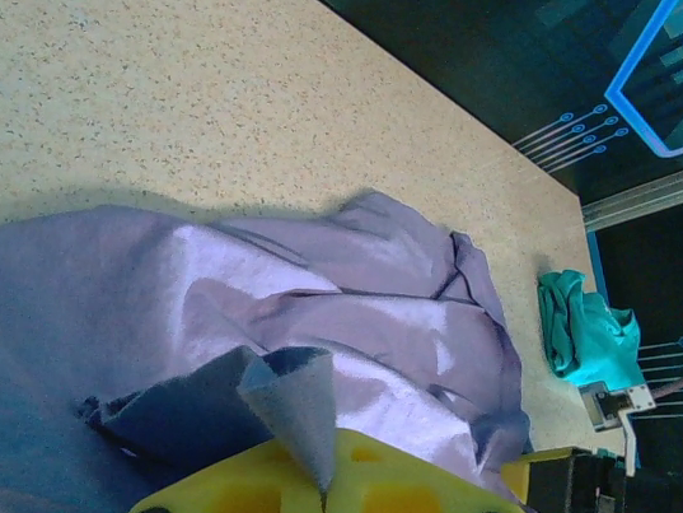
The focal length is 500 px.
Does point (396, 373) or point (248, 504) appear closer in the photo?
point (248, 504)

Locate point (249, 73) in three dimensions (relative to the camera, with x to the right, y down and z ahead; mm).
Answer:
(-81, -160, 435)

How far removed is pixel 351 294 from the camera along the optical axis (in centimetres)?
39.1

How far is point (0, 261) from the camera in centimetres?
24.1

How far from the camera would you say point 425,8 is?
21.96 inches

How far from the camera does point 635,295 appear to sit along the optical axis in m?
0.866

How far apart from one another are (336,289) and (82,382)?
190 mm

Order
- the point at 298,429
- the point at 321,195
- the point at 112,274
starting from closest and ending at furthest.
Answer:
the point at 298,429 < the point at 112,274 < the point at 321,195

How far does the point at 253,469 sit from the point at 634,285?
95.4 centimetres

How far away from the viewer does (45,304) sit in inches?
9.86

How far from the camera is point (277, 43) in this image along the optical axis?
0.473 m

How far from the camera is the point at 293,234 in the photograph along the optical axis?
384 millimetres

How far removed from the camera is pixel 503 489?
461mm

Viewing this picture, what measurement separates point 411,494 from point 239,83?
409 millimetres

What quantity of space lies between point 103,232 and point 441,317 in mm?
304

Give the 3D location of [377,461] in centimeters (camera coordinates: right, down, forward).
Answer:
(0.6, 3.2, 7.6)

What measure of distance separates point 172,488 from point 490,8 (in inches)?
24.01

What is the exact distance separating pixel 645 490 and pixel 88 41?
0.537m

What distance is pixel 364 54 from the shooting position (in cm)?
57.0

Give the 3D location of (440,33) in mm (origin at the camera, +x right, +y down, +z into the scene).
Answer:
(115, -259, 590)

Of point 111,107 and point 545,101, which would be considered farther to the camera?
point 545,101

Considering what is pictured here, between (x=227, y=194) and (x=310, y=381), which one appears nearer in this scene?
(x=310, y=381)

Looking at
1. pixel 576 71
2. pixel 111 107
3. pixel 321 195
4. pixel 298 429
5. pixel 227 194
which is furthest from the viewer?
pixel 576 71
